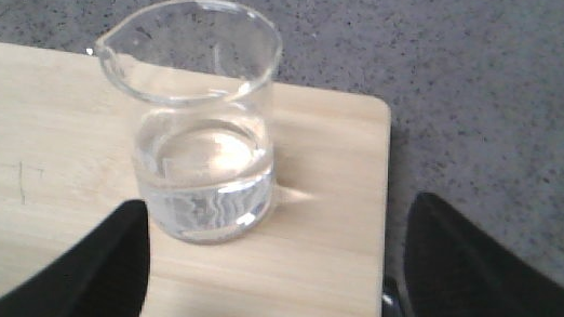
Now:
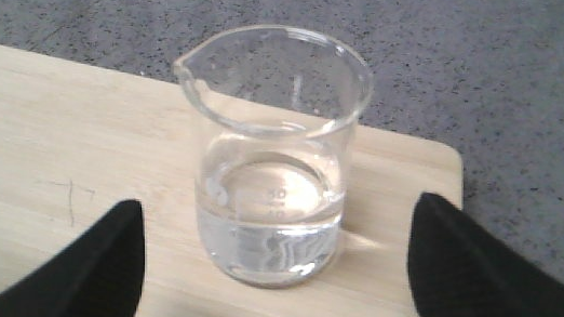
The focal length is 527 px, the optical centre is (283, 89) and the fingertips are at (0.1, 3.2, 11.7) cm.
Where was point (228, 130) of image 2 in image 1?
[152, 105]
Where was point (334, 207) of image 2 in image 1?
[262, 162]
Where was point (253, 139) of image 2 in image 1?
[181, 109]
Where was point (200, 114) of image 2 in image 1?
[122, 92]
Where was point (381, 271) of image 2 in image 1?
[313, 219]
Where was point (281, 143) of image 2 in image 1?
[209, 110]
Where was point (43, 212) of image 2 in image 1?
out of view
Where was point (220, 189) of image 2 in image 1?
[155, 161]
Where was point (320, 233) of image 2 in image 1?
[251, 187]
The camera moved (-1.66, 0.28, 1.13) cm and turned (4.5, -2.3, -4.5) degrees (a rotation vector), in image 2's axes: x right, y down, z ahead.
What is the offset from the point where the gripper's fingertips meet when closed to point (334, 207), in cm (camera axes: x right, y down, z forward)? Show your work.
Match in image 1: (262, 162)
Lens distortion: small
With the camera's turn undone = (262, 162) rotated by (-4.5, 2.3, 4.5) degrees = (276, 204)
Shift in x = 276 - 334 = -58 px
Pixels from centre = 276 - 283 = -7 px
Depth = (focal length * move right - pixels from centre * move ahead) / shift = (527 * (-1.66) - (-7) * 1.13) / (-58) = (-874.82 - (-7.91)) / (-58) = -866.91 / (-58) = 14.9 cm
Right of the camera = (x - centre x) * depth / focal length = (334 - 283) * 14.9 / 527 = 1.4 cm
Down from the camera = (y - centre y) * depth / focal length = (207 - 89) * 14.9 / 527 = 3.3 cm
From the fingertips = (right, down, depth) - fingertips = (1.4, 3.3, 14.9) - (0.1, 3.2, 11.7) = (1.3, 0.1, 3.2) cm
Between the fingers? no
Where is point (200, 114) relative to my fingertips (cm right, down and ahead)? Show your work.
Match in image 1: (122, 92)
Lens distortion: small
With the camera's turn undone = (122, 92) rotated by (-4.5, 2.3, 4.5) degrees = (143, 121)
Shift in x = 143 - 200 = -57 px
Pixels from centre = 143 - 283 = -140 px
Depth = (focal length * move right - pixels from centre * move ahead) / shift = (527 * (-1.66) - (-140) * 1.13) / (-57) = (-874.82 - (-158.2)) / (-57) = -716.62 / (-57) = 12.6 cm
Right of the camera = (x - centre x) * depth / focal length = (200 - 283) * 12.6 / 527 = -2.0 cm
Down from the camera = (y - centre y) * depth / focal length = (114 - 89) * 12.6 / 527 = 0.6 cm
From the fingertips = (right, down, depth) - fingertips = (-2.0, 0.6, 12.6) - (0.1, 3.2, 11.7) = (-2.1, -2.6, 0.9) cm
Between the fingers? no
